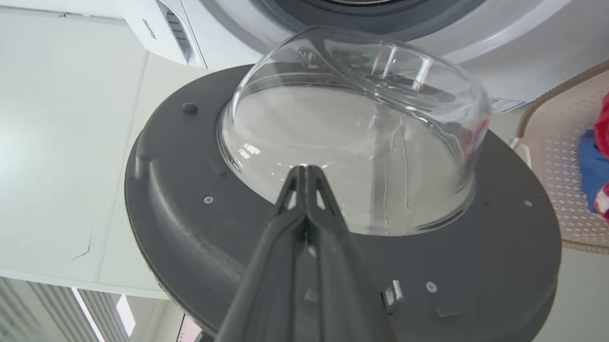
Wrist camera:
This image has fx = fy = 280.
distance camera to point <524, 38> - 38.9 cm
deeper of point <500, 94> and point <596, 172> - point <500, 94>
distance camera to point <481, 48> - 42.9 cm
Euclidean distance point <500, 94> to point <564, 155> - 16.2 cm
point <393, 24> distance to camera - 45.5 cm
